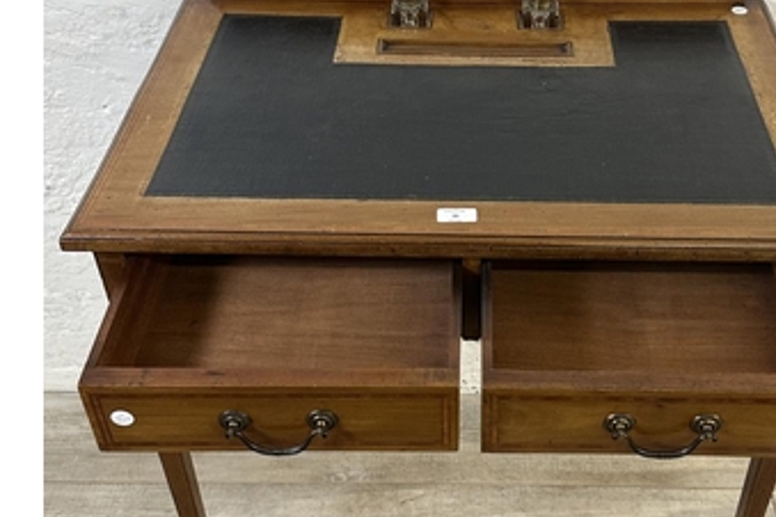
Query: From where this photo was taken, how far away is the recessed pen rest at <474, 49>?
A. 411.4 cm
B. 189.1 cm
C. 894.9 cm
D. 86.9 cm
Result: B
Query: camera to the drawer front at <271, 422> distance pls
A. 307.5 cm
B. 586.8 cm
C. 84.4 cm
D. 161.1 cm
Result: D
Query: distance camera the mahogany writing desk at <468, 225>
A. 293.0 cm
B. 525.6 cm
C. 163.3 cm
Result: C
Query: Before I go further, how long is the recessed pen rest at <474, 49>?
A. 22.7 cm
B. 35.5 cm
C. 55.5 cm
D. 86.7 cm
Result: A
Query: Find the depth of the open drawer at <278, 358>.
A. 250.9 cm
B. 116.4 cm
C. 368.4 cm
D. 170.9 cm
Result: D
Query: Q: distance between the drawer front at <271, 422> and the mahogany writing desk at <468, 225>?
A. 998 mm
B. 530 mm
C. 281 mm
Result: C
